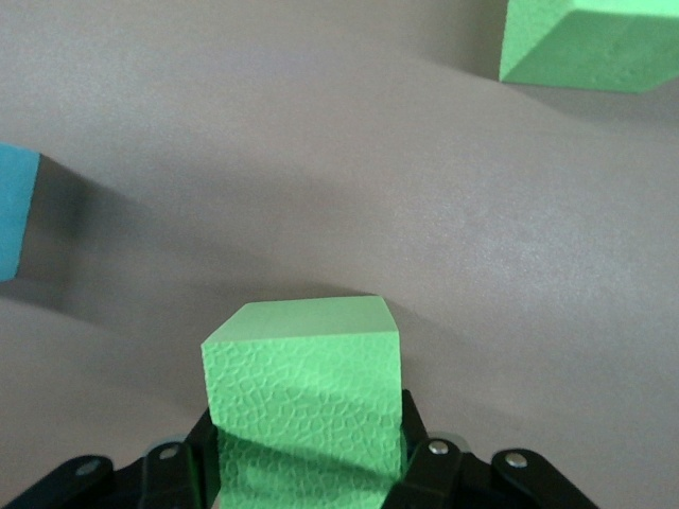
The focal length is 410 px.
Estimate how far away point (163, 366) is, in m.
0.190
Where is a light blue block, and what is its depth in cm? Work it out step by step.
Position in the image: (19, 163)
Edges: (20, 148), (20, 259)
Size in the image = 259 − 148 = 111 px
Actual size ≈ 5.0 cm
Distance = focal length × actual size / size in the image = 410 × 5.0 / 111 = 18.5 cm
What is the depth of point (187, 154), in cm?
18.0
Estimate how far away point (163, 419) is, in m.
0.193
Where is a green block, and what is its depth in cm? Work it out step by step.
Position in the image: (302, 373)
Edges: (210, 410), (400, 400)
Size in the image = √((400 − 210)² + (410 − 400)²) = 190 px
Actual size ≈ 5.7 cm
Distance = focal length × actual size / size in the image = 410 × 5.7 / 190 = 12.3 cm
